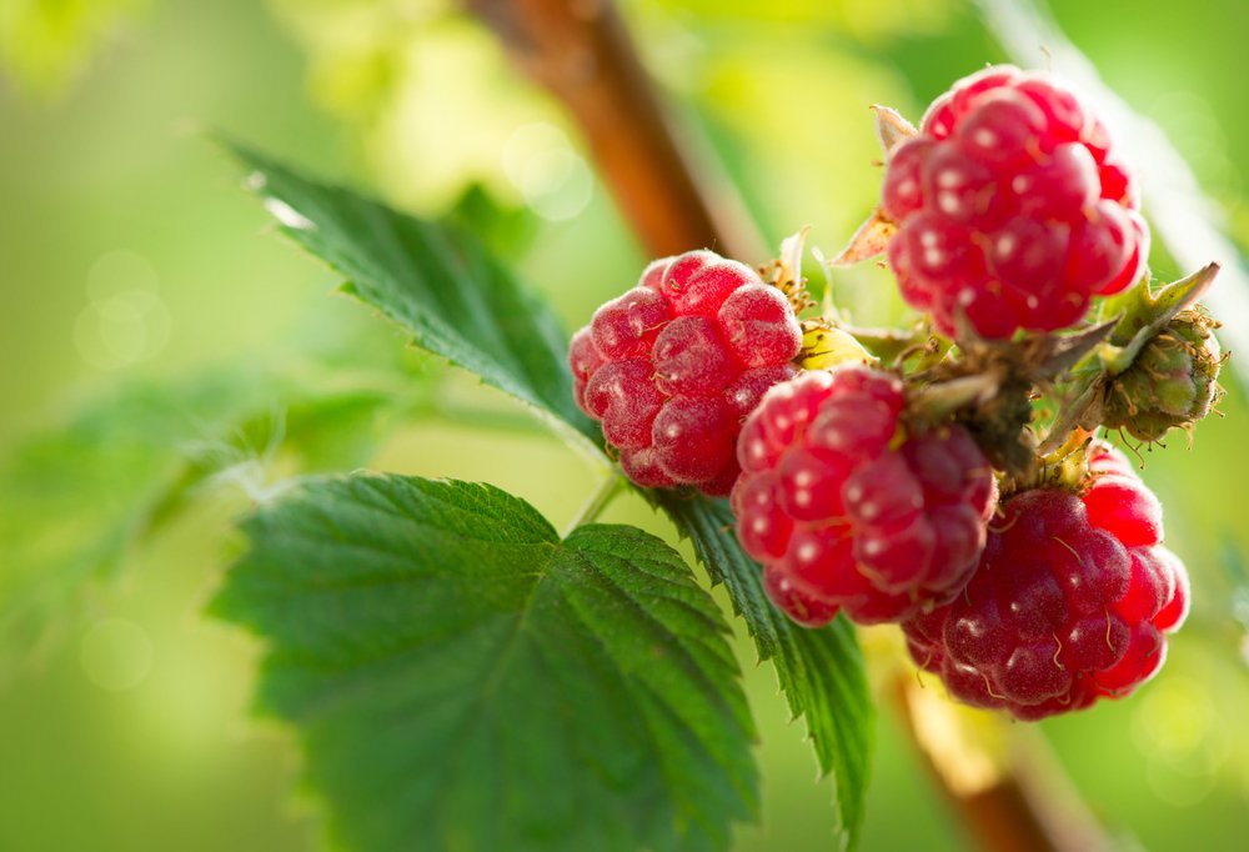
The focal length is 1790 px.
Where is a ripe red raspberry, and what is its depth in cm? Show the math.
Pixel: (1062, 600)
Edge pixels: (954, 695), (1159, 512)
Apparent size = √((1159 − 954)² + (695 − 512)²) = 275 px
Physical size ≈ 1.8 cm
Distance = focal length × physical size ÷ apparent size = 1790 × 1.8 ÷ 275 = 11.7 cm
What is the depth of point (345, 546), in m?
0.106
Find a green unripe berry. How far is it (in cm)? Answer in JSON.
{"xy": [1168, 380], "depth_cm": 10.9}
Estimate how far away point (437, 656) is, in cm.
10.5
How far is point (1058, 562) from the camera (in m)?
0.115
